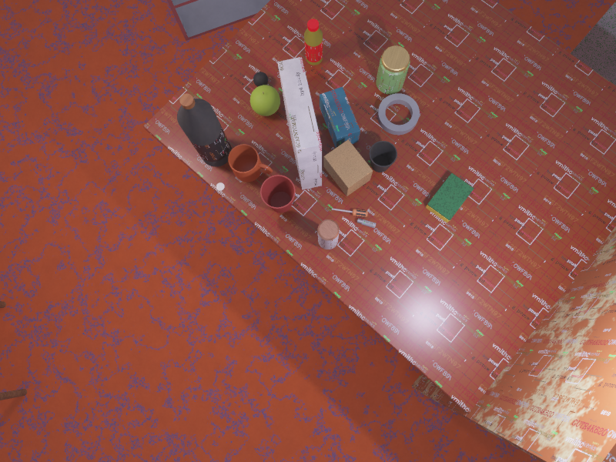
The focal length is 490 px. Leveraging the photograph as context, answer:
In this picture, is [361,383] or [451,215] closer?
[451,215]

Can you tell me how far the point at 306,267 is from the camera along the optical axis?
4.268 ft

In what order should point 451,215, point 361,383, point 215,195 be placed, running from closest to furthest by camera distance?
1. point 451,215
2. point 361,383
3. point 215,195

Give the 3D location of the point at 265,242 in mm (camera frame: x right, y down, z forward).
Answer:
(-184, 48, 2104)

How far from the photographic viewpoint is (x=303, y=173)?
1.218 m

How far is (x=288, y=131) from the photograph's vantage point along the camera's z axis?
4.542 feet

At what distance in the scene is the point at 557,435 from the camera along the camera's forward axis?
2.632 feet

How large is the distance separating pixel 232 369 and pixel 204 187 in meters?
0.792

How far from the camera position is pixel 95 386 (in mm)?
1999

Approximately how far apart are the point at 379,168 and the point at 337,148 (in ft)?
0.400

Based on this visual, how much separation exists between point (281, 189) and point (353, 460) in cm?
118.9

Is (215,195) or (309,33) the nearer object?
(309,33)

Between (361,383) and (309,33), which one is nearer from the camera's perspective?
(309,33)

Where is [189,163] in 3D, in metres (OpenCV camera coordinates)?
(-0.332, -0.189, 1.373)

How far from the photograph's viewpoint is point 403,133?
4.481ft

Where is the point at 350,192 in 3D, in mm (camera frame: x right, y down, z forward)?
(116, -104, 1330)

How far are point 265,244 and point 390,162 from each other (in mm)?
903

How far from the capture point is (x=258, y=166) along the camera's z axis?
1305mm

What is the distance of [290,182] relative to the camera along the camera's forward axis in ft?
4.107

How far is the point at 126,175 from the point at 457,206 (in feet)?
4.972

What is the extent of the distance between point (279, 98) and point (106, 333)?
1.297 m

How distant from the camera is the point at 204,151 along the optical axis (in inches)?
49.37

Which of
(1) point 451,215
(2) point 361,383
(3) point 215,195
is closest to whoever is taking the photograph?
(1) point 451,215
